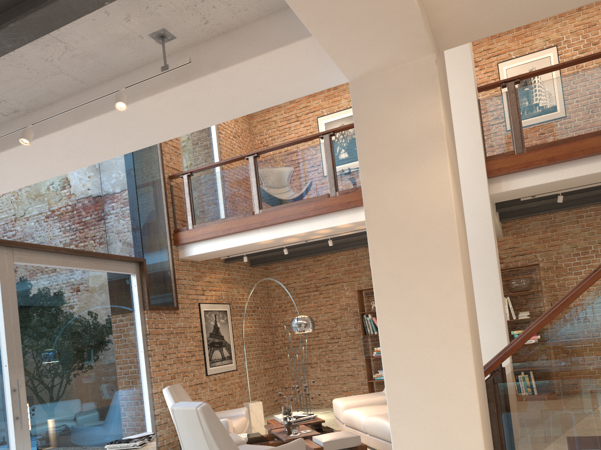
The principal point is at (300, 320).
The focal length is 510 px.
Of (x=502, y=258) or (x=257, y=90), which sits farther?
(x=502, y=258)

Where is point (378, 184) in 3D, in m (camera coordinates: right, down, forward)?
(0.40, -0.70, 2.62)

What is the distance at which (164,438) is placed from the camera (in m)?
7.11

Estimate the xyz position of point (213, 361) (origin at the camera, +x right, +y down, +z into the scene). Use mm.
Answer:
(-1417, 682, 8377)

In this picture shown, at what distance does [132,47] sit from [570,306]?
7.76 m

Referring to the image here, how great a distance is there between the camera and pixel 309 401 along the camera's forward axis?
10182 mm

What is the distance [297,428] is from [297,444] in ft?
3.07

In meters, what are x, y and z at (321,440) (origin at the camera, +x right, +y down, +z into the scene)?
(0.21, 1.19, 5.03)

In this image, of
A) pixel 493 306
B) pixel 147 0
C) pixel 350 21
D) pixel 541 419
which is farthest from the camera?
pixel 493 306

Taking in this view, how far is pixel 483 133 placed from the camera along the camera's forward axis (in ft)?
19.8

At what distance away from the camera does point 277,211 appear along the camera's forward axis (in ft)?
23.2

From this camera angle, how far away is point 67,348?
233 inches

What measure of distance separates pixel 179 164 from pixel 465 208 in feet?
15.1

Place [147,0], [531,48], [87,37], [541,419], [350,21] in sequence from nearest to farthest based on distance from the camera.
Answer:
[350,21] < [147,0] < [87,37] < [541,419] < [531,48]

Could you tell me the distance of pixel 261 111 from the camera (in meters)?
10.5

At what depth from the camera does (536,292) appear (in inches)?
333

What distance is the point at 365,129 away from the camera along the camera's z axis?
264cm

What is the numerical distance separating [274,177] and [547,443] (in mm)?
5424

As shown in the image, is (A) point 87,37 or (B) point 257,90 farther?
(B) point 257,90

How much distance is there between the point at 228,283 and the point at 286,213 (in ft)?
8.19

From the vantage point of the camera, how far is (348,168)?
672cm

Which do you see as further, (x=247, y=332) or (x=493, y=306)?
(x=247, y=332)

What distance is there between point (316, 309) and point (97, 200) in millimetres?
4510
